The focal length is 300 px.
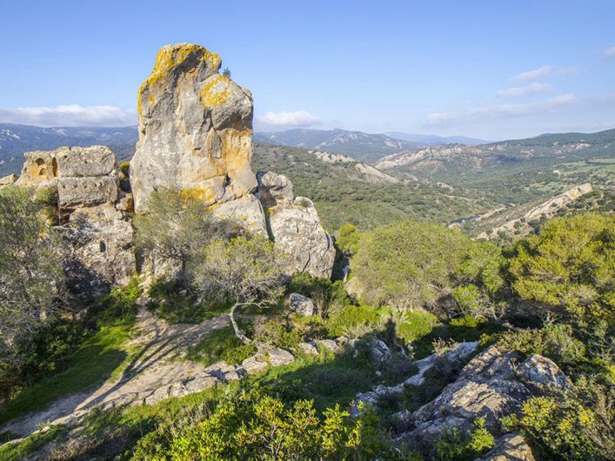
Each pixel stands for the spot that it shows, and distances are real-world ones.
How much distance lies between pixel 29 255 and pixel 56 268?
1.64m

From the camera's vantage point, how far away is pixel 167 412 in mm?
10127

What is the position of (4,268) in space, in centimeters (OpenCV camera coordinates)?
(-1359, 170, 1274)

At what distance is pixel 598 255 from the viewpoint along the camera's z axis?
16.6m

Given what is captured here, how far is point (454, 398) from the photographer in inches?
343

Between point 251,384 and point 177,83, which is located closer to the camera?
point 251,384

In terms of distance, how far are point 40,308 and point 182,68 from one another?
18715 mm

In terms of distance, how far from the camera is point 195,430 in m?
5.03

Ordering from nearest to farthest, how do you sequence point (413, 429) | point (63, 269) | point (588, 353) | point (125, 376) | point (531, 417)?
1. point (531, 417)
2. point (413, 429)
3. point (588, 353)
4. point (125, 376)
5. point (63, 269)

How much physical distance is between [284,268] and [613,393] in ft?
59.3

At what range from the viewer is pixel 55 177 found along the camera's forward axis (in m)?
23.4

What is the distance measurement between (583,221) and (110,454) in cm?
2423

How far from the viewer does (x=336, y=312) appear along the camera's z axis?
21.0m

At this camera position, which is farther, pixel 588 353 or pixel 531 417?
pixel 588 353

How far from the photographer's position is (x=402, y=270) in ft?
73.1

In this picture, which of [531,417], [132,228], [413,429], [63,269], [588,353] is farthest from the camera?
[132,228]

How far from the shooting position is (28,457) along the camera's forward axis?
27.0 ft

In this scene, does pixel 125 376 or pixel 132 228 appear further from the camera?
pixel 132 228

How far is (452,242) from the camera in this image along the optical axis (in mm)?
23277

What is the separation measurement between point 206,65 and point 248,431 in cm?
2582

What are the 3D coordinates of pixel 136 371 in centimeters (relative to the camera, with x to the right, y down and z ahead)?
(-810, 665, 1376)

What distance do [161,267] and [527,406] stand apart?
22.0m

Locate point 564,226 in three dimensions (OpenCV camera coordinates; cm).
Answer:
(1504, -23, 1868)
